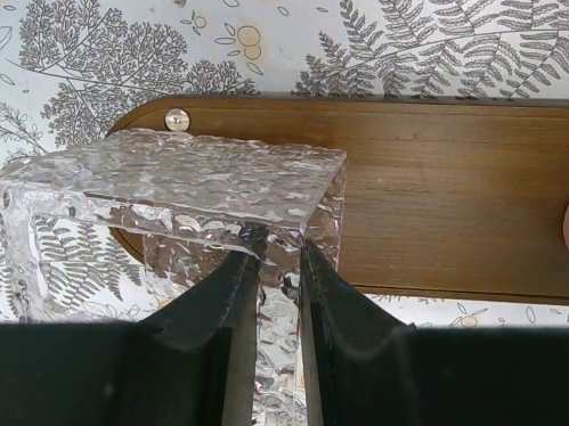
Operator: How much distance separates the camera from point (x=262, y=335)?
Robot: Estimated at 14.9 centimeters.
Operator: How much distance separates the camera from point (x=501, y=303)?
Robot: Estimated at 26.2 centimeters.
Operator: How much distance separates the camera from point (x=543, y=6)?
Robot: Estimated at 19.4 centimeters.
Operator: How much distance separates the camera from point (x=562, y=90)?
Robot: Estimated at 20.9 centimeters.
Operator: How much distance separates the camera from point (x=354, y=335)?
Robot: Estimated at 7.2 centimeters.
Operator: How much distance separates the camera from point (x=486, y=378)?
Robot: Estimated at 3.2 centimeters.
